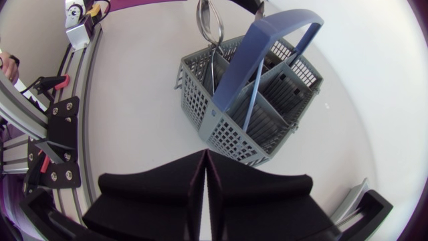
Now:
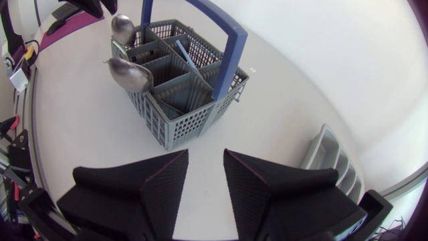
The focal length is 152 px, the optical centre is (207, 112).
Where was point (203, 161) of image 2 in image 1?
hidden
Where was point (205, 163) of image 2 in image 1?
hidden
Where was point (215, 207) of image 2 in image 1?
hidden
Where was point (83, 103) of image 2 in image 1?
[161, 89]
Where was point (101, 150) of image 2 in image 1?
[177, 151]
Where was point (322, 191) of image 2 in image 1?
on the gripper
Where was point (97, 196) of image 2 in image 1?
on the gripper
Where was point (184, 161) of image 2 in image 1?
on the gripper
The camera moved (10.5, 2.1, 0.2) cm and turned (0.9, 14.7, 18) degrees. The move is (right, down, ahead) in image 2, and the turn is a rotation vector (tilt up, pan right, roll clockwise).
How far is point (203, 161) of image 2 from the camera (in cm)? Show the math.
Match in image 1: hidden, so can't triangulate
Depth ≈ 26.1 cm
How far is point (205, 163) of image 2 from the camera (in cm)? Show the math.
Match in image 1: hidden, so can't triangulate
Depth ≈ 25.9 cm
